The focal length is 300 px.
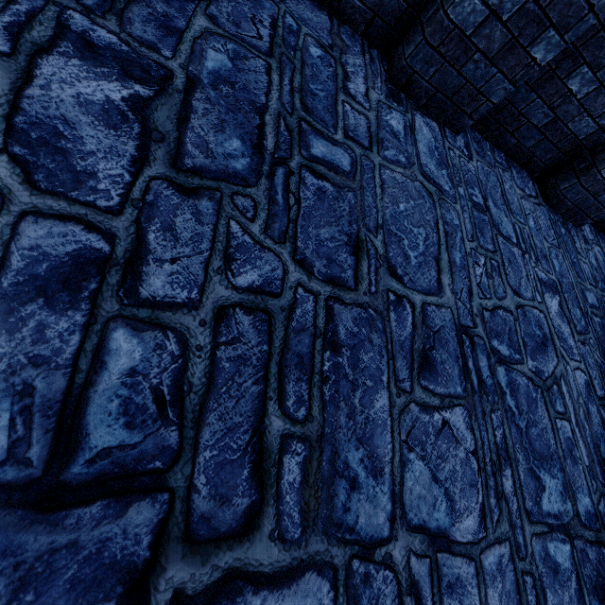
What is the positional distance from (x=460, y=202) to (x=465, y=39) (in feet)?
4.00

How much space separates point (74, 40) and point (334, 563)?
2286 millimetres

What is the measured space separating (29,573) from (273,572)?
0.66 meters

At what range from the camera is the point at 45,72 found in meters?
1.14

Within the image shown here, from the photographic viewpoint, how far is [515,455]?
1.87 metres

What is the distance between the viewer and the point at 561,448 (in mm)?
2166

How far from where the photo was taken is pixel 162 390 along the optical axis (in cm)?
99

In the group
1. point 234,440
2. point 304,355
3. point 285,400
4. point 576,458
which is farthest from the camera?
point 576,458

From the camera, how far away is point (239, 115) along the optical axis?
159 cm

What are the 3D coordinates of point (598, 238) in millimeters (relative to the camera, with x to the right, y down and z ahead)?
(4745, -1022, 4844)

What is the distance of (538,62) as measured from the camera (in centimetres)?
248

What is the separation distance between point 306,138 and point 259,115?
31cm

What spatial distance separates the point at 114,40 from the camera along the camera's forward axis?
134cm

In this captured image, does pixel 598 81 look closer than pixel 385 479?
No

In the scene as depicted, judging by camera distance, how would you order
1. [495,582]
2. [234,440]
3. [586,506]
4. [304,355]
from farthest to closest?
1. [586,506]
2. [495,582]
3. [304,355]
4. [234,440]

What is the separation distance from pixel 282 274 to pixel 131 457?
0.87 m

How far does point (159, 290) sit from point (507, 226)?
327 cm

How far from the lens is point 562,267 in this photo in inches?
137

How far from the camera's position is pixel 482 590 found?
1.40 meters

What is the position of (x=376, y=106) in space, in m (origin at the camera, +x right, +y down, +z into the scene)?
(0.59, -1.56, 2.41)

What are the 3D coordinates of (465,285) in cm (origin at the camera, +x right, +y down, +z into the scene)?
(119, -12, 222)

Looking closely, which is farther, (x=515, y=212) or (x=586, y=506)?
(x=515, y=212)

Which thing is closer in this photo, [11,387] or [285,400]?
[11,387]
